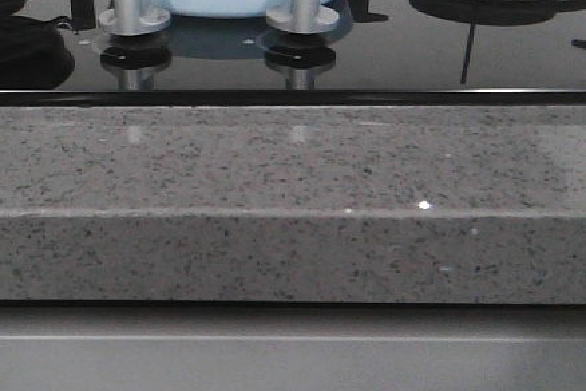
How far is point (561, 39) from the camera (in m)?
0.83
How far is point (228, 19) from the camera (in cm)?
40.2
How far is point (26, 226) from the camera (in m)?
0.24
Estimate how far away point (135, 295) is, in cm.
24.7
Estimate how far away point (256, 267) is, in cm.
24.2
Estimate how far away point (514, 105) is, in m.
0.31
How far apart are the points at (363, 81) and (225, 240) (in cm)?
65.1
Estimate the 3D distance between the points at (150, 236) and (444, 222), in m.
0.10
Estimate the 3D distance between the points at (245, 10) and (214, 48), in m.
0.03
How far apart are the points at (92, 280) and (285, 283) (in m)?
0.07
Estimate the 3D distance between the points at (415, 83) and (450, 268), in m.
0.65
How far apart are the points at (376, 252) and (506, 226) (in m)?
0.05
